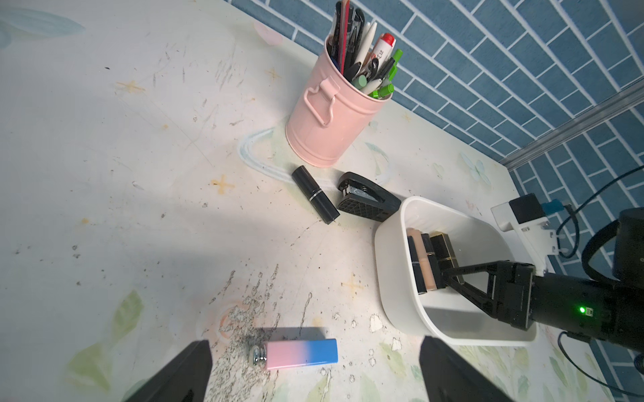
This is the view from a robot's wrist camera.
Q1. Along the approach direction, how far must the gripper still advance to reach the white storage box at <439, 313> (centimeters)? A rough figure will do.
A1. Estimated 17 centimeters.

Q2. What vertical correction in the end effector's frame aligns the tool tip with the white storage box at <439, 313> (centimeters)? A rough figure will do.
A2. The up/down offset of the white storage box at <439, 313> from the tool axis, in the end effector's frame, is 17 centimeters down.

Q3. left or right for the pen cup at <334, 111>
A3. Right, as far as I can tell.

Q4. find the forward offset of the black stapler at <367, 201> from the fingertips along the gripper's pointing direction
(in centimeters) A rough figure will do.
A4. It's 21 centimeters.

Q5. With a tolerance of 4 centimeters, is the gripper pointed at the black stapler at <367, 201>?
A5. Nope

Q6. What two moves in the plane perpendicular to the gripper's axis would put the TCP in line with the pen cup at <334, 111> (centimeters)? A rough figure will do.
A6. The alignment correction needed for the pen cup at <334, 111> in the gripper frame is 2 centimeters to the right and 7 centimeters up.

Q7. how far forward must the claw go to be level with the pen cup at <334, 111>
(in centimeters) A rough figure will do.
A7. Roughly 21 centimeters.

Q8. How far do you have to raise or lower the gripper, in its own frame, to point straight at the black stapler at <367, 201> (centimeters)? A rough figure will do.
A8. For the arm to point straight at the black stapler at <367, 201>, its up/down shift in the gripper's frame is 3 centimeters down.

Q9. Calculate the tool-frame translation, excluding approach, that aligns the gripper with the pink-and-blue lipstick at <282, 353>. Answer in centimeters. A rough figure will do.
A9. It's 3 centimeters to the left and 10 centimeters down.

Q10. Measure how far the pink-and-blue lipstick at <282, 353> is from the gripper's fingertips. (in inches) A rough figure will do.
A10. I estimate 5 inches.

